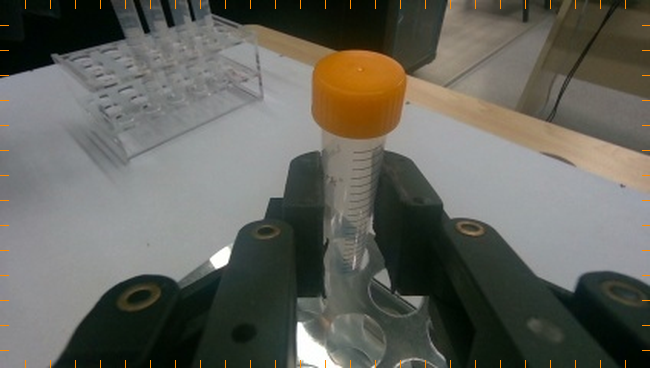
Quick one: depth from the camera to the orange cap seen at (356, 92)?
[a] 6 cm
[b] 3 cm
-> a
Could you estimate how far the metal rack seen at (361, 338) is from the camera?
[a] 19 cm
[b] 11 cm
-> b
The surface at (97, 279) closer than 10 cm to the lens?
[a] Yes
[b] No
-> b
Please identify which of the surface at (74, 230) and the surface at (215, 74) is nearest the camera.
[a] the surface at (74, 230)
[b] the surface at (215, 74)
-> a
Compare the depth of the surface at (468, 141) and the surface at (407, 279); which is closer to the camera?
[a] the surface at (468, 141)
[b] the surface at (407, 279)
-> b
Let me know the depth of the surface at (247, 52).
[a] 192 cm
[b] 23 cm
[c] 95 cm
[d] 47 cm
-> d
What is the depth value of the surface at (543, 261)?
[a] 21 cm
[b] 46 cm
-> a
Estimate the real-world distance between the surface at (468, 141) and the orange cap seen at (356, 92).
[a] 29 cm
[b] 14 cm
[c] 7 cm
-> a
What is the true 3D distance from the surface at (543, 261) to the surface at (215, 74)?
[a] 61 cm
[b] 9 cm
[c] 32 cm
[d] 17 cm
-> c
